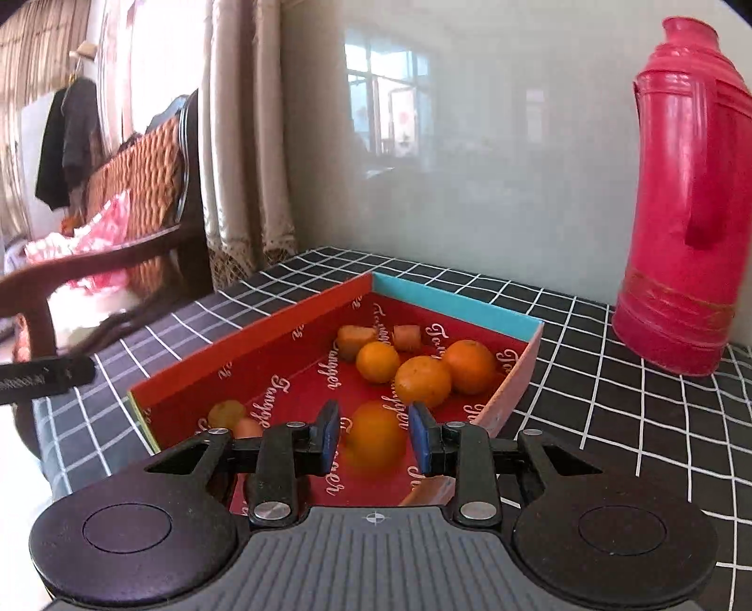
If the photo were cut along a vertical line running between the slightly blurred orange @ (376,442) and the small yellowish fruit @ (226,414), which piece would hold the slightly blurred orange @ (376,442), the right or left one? right
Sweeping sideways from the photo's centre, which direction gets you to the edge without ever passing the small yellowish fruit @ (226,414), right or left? right
